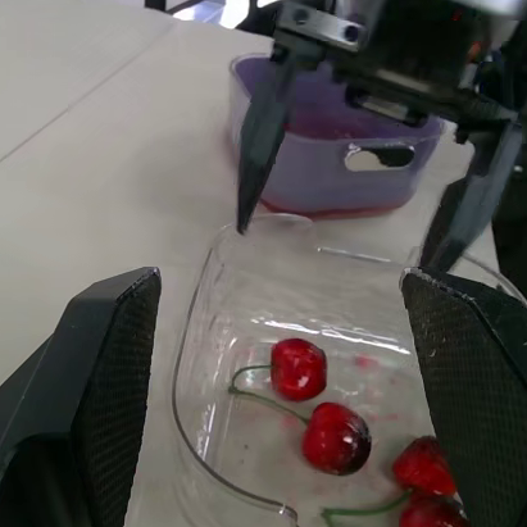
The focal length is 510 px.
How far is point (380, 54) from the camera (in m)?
0.187
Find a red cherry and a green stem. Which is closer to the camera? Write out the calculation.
Red cherry: at (335, 439), depth ~ 22.8 cm
Green stem: at (236, 390), depth ~ 26.5 cm
Comparison: 22.8 < 26.5
Answer: red cherry
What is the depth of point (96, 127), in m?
0.451
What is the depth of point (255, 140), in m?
0.203
